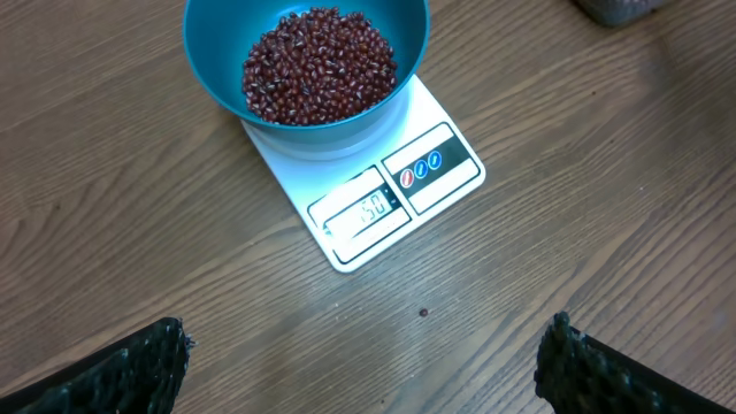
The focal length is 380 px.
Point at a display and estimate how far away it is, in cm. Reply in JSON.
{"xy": [363, 213], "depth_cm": 30.5}
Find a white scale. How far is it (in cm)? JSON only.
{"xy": [369, 188], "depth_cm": 30.8}
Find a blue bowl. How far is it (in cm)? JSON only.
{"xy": [225, 23], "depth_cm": 28.3}
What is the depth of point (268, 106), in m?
0.291
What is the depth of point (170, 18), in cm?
37.4
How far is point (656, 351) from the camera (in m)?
0.295
